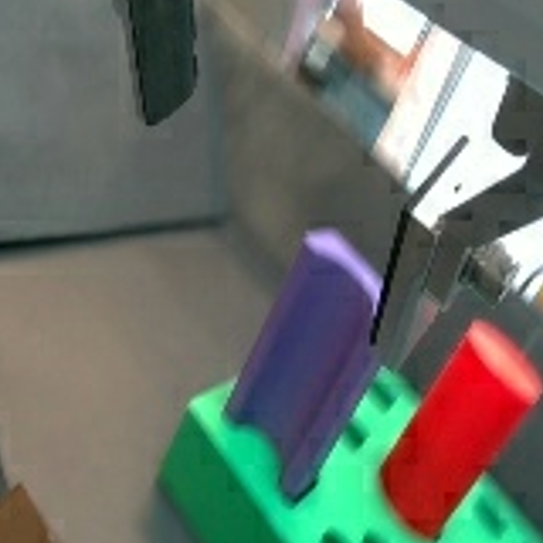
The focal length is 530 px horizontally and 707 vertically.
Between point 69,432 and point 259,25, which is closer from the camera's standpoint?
point 69,432

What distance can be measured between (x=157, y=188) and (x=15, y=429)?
279 mm

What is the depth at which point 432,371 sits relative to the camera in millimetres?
537

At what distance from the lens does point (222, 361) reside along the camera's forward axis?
1.475ft

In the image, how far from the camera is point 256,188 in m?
0.621

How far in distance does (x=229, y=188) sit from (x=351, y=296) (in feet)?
1.205

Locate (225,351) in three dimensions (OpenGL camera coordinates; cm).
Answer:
(-4.1, -5.3, -46.4)

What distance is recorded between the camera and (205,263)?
548 millimetres

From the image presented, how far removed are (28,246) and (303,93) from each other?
12.87 inches

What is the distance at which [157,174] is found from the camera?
0.542 metres

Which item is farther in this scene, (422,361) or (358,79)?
(358,79)

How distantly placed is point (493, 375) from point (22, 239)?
0.340 m

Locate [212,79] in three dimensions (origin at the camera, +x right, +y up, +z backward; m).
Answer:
(-0.072, 0.173, -0.643)

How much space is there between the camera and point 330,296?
0.296 meters

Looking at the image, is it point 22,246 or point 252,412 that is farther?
point 22,246

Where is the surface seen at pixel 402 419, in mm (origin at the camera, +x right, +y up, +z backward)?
(108, -92, -441)

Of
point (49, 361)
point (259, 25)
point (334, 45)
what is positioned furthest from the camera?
point (334, 45)

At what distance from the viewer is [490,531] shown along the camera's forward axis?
1.393 feet

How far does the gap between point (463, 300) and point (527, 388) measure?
0.697ft

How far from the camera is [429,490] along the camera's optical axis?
0.335 metres

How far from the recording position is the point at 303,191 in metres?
0.598

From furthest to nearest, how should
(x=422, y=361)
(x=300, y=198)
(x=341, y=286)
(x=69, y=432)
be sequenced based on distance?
(x=300, y=198) → (x=422, y=361) → (x=69, y=432) → (x=341, y=286)

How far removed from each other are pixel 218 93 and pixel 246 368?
15.46 inches
